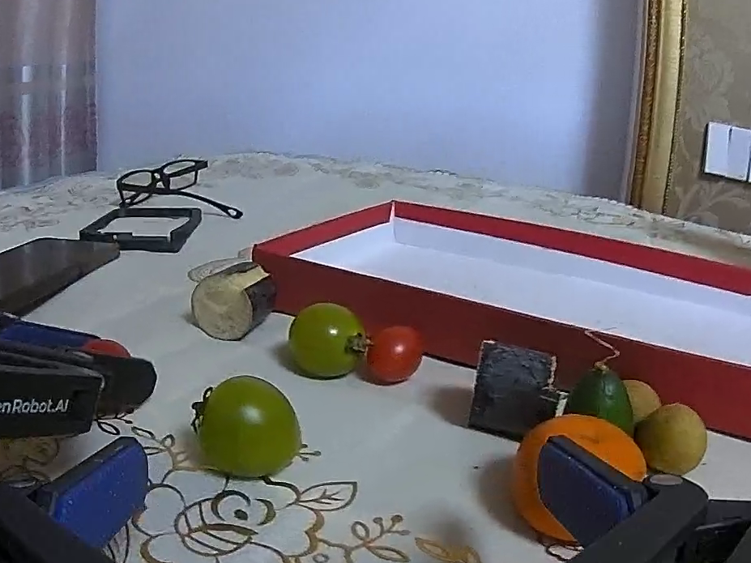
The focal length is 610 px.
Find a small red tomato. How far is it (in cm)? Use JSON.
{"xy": [393, 359], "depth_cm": 26.6}
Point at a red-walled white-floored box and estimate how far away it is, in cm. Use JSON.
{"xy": [690, 326], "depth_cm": 34.9}
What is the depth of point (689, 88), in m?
0.872
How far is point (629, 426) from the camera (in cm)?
20.4
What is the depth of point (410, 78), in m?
1.122
